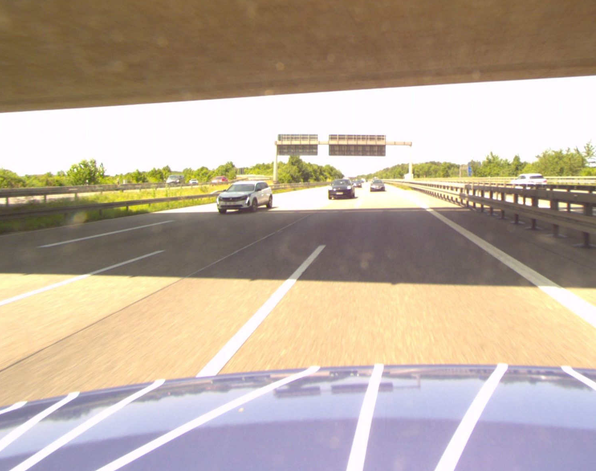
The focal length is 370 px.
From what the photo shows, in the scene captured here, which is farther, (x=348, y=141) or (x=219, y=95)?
(x=348, y=141)

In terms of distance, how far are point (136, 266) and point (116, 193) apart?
21.5 m

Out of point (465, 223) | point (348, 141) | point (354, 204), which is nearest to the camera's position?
point (465, 223)

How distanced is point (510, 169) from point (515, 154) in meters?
3.12

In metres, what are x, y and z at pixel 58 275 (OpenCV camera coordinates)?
(-4.42, 0.67, 8.50)

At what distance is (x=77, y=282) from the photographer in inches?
306

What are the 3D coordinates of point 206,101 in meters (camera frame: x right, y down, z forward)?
(-4.09, -6.30, 17.76)

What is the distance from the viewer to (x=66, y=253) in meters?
11.2

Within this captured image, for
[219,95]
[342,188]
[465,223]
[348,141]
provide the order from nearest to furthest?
[465,223] < [219,95] < [342,188] < [348,141]

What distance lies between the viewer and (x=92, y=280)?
7.81 m

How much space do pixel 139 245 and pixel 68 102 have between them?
11310 millimetres

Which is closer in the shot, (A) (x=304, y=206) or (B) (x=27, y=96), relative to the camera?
(B) (x=27, y=96)

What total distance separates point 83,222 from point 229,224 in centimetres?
798

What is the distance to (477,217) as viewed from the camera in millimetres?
12939

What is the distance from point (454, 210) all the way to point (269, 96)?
9.94 m

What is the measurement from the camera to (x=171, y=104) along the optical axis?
61.0ft

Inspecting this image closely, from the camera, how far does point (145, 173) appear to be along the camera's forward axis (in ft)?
227

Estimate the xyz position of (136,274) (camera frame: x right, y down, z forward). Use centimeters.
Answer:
(-290, 67, 799)

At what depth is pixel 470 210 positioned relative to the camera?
1591 cm

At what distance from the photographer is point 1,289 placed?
7.70 meters

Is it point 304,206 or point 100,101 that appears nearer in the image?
point 100,101

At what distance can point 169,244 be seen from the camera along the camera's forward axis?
1149 centimetres

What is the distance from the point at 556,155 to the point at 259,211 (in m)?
47.6
